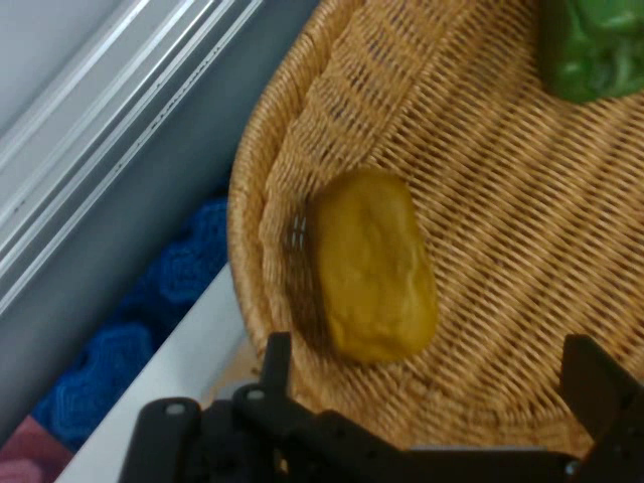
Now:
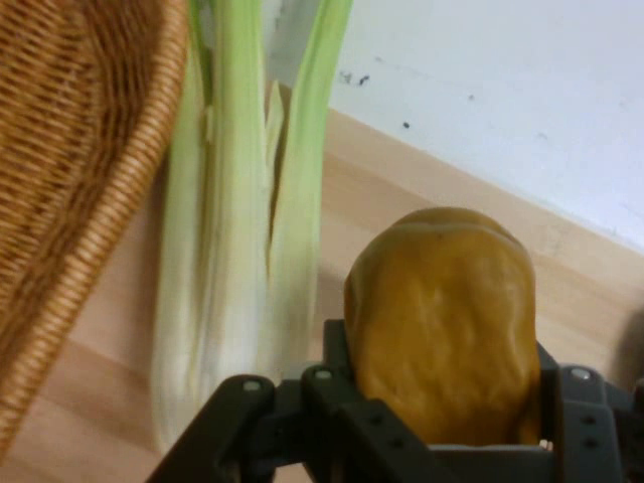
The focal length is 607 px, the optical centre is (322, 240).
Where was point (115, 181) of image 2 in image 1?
out of view
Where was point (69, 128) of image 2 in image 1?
out of view
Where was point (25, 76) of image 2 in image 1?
out of view
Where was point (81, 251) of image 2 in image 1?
out of view
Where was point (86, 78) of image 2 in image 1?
out of view
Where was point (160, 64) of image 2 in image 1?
out of view
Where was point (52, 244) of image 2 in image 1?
out of view
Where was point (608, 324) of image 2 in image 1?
out of view
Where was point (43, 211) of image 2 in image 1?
out of view
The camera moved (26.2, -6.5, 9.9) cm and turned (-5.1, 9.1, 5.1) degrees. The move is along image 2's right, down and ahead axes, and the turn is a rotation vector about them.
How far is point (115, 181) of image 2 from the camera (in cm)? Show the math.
Match in image 1: out of view, so can't triangulate
Depth by eye ~ 18.0 cm
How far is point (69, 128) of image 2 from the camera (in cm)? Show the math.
Match in image 1: out of view, so can't triangulate
Depth by eye ~ 25.7 cm
